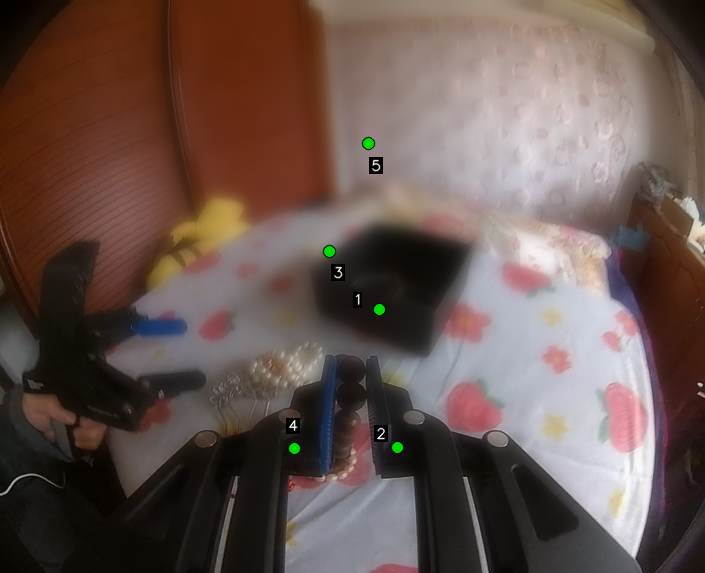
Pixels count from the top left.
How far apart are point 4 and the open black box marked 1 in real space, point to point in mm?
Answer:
167
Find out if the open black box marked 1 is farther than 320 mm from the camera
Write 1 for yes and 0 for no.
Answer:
0
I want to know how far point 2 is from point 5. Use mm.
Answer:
2305
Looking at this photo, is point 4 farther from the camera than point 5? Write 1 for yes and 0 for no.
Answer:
0
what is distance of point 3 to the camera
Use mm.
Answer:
397
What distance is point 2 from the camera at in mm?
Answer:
71
